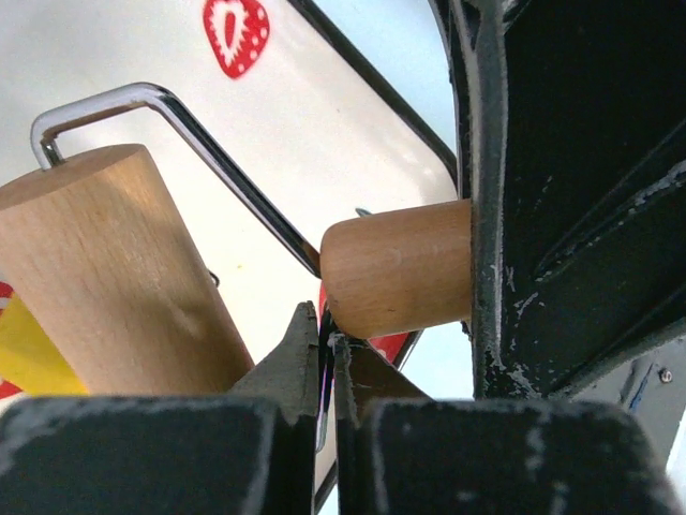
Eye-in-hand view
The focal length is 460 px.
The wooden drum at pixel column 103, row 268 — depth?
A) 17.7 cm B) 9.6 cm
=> B
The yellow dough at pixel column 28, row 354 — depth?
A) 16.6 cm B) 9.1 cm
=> A
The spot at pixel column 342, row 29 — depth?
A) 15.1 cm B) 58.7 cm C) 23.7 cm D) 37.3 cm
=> C
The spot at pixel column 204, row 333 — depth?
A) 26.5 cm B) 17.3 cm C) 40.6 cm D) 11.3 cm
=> D
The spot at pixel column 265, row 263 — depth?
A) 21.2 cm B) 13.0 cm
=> A
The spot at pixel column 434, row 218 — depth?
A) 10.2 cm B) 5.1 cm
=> A
